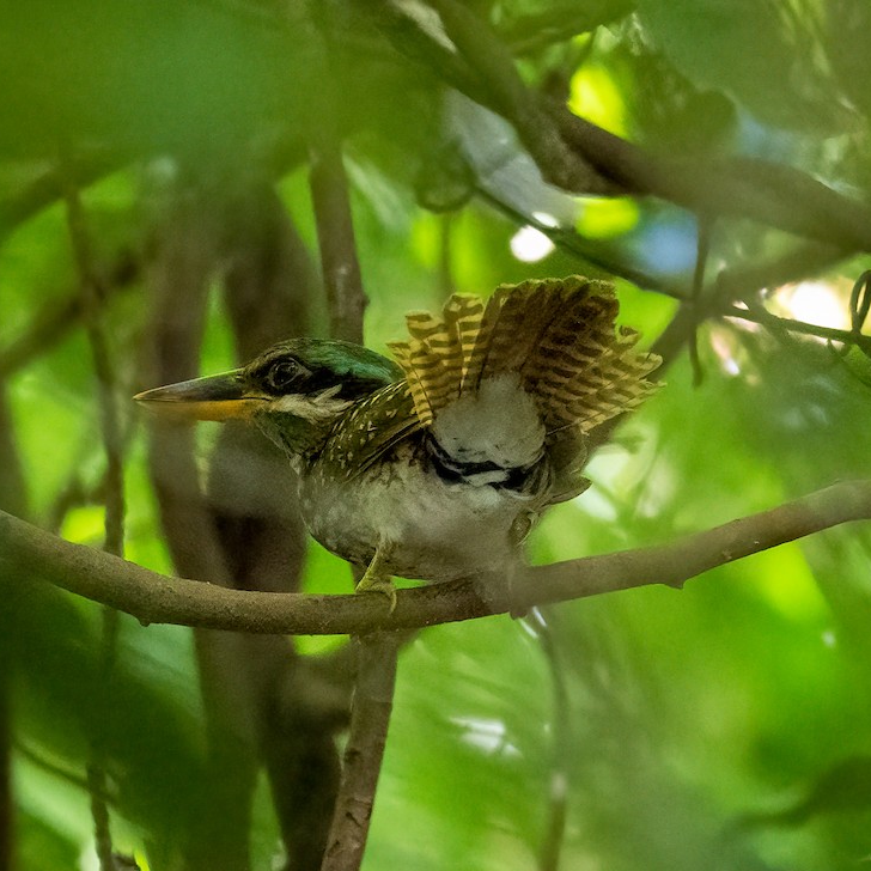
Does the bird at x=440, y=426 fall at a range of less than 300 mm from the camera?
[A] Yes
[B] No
[B]
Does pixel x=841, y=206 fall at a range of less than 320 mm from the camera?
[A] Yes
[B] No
[B]
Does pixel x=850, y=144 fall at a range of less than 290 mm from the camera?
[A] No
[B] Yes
[A]
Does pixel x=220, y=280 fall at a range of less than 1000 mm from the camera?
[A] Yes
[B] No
[A]
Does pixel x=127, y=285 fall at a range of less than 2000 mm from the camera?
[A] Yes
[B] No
[A]
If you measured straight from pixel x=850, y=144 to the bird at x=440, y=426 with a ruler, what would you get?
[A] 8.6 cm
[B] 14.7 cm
[B]
